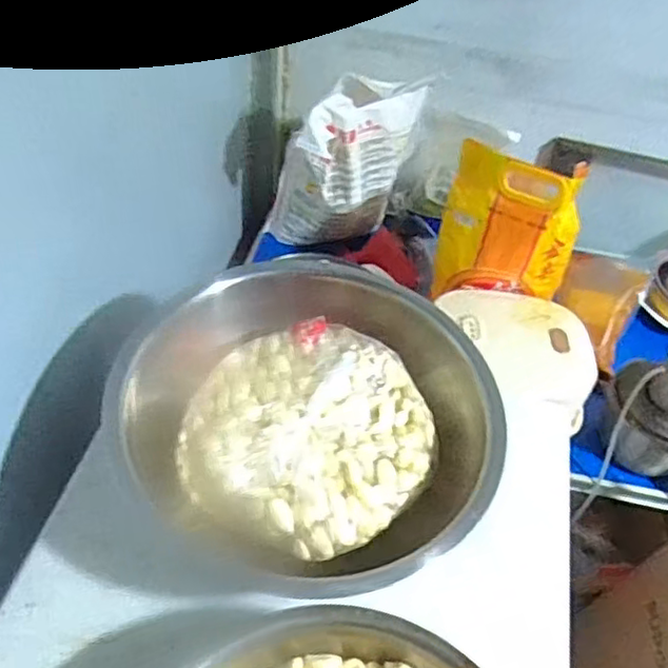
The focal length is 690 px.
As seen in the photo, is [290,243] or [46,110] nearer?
[46,110]

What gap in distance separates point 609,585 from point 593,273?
56.2 centimetres

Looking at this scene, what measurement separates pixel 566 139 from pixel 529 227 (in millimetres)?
458

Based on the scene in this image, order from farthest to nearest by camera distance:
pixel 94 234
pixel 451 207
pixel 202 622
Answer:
pixel 451 207 → pixel 94 234 → pixel 202 622

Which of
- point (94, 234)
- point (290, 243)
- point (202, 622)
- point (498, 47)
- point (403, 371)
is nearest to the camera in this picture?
point (202, 622)

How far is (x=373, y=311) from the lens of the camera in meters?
0.88

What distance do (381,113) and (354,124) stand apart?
0.175 ft

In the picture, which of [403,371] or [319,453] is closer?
[319,453]

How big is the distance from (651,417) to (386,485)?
23.17 inches

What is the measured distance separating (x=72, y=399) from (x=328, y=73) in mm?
874

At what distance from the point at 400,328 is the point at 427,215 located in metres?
0.64

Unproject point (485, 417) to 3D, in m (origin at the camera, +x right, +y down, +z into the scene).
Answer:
(0.156, 0.086, 0.707)

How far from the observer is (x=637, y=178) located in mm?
1444

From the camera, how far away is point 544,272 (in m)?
1.09

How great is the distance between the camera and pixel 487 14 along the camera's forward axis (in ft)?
4.17

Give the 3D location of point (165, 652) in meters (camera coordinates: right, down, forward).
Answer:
(-0.148, 0.281, 0.604)

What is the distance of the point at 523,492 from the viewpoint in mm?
793

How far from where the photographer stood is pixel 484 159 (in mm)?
1015

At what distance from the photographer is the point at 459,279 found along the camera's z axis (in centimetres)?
111.5

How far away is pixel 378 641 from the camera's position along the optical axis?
0.56m

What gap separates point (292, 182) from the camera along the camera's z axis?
133.0cm

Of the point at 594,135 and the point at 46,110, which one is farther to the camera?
the point at 594,135

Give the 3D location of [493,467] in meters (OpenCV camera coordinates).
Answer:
(0.152, 0.127, 0.654)
